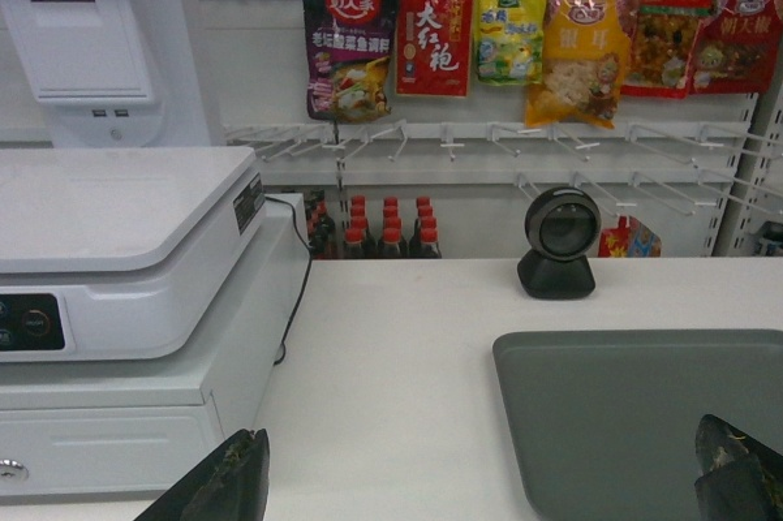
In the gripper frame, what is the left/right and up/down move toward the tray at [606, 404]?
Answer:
15.8 cm right; 24.4 cm down
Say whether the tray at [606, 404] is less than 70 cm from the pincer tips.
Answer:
yes
